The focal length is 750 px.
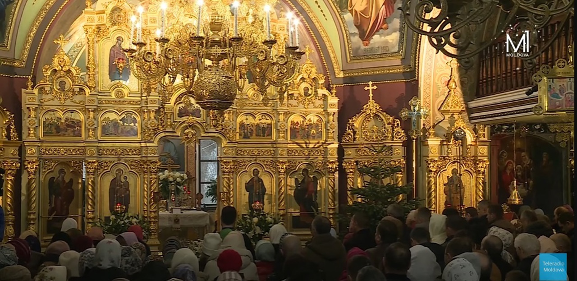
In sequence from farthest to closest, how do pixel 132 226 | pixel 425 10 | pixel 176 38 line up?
pixel 176 38 → pixel 132 226 → pixel 425 10

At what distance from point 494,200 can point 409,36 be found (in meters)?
3.79

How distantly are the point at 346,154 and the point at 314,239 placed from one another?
9080 millimetres

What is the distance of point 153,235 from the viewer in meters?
15.3

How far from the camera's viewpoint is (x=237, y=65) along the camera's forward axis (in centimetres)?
1141

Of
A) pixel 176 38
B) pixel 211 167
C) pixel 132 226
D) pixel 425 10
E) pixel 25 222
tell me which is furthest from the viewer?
pixel 211 167

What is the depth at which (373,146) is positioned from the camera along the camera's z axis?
15.6m

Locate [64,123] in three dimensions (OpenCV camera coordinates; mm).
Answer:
(-4409, -329, 14797)

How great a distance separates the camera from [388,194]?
43.7 feet

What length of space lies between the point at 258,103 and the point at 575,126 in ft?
43.6

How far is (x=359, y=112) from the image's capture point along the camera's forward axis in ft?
53.2

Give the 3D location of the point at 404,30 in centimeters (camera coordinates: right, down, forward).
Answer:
(237, -226, 1541)

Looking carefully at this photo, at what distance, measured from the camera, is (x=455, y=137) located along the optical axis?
14586mm

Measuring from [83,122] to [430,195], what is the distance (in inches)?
277

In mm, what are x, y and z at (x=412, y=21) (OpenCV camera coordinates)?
(2566, -2458, 15516)

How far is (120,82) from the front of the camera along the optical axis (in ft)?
50.1

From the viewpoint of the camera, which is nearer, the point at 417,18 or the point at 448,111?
the point at 417,18

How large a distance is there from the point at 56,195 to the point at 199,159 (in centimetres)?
582

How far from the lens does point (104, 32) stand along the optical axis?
15.1 metres

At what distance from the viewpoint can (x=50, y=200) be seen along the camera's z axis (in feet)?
48.3

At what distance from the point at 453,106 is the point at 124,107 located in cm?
655

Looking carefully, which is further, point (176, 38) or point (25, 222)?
point (25, 222)

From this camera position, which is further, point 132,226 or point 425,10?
point 132,226
